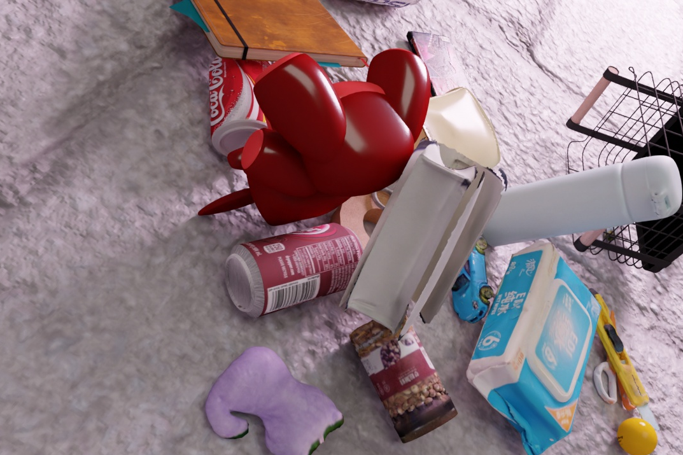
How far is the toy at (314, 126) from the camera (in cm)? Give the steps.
Opposite edges: (199, 214), (424, 65)
Physical size across the line of sight ≈ 23.0 cm
Size in pixels = √((424 - 199)² + (214 - 65)²) = 270 px
Focal length ≈ 580 px
Depth = focal length · physical size / size in pixels = 580 · 23.0 / 270 = 49.4 cm
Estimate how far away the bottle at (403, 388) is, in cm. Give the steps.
Opposite edges: (370, 320), (426, 433)
Physical size across the line of sight ≈ 11.3 cm
Size in pixels = √((426 - 370)² + (433 - 320)²) = 126 px
Depth = focal length · physical size / size in pixels = 580 · 11.3 / 126 = 52.0 cm
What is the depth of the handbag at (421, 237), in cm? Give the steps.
Opposite edges: (466, 157), (379, 324)
Physical size across the line of sight ≈ 16.2 cm
Size in pixels = √((466 - 379)² + (324 - 157)²) = 188 px
Depth = focal length · physical size / size in pixels = 580 · 16.2 / 188 = 50.0 cm
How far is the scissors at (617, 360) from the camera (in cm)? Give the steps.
Opposite edges: (596, 298), (642, 407)
Physical size across the line of sight ≈ 14.1 cm
Size in pixels = √((642 - 596)² + (407 - 298)²) = 118 px
Depth = focal length · physical size / size in pixels = 580 · 14.1 / 118 = 69.3 cm
